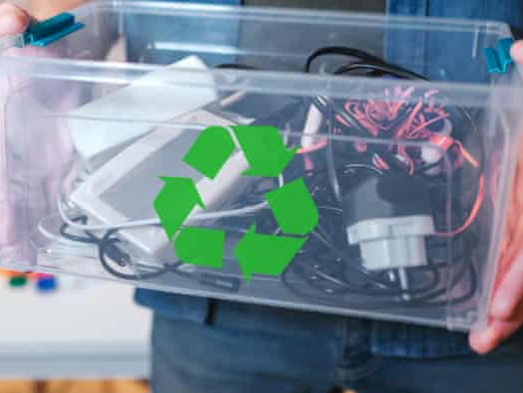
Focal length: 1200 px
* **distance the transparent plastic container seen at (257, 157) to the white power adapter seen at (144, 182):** 7.6 cm.
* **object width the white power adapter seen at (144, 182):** 7.4 cm.
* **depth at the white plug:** 71.4 cm.
